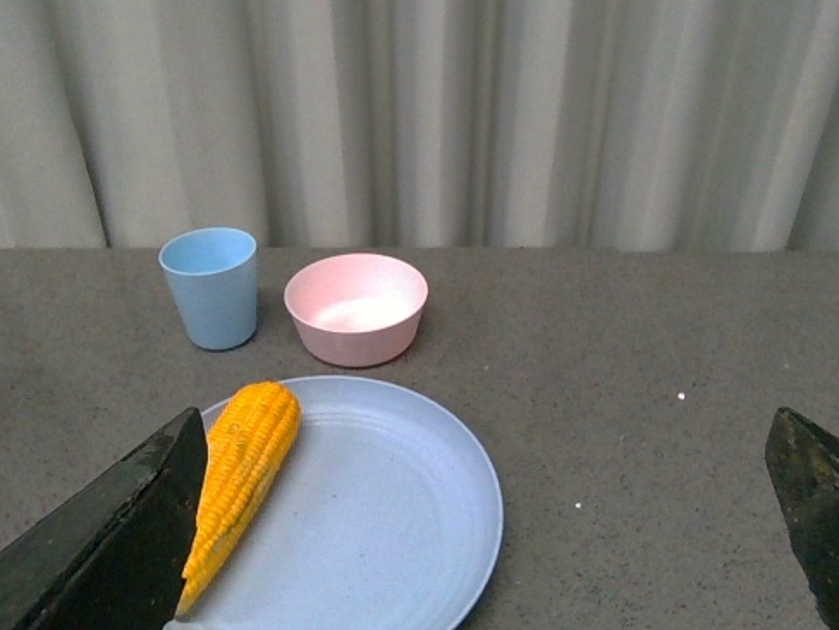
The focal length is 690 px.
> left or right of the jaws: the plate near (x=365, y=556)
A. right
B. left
B.
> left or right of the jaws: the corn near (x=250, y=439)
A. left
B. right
A.
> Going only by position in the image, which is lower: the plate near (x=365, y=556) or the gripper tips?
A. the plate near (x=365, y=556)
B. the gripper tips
A.
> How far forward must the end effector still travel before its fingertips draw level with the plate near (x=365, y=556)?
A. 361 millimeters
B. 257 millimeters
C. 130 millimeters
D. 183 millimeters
D.
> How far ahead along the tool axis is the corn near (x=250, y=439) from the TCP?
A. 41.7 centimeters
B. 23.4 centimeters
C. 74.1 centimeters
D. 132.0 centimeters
B.
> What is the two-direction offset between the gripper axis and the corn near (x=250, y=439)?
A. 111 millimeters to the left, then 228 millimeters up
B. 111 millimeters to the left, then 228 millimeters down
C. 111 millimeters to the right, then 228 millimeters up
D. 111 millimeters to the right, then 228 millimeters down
B.
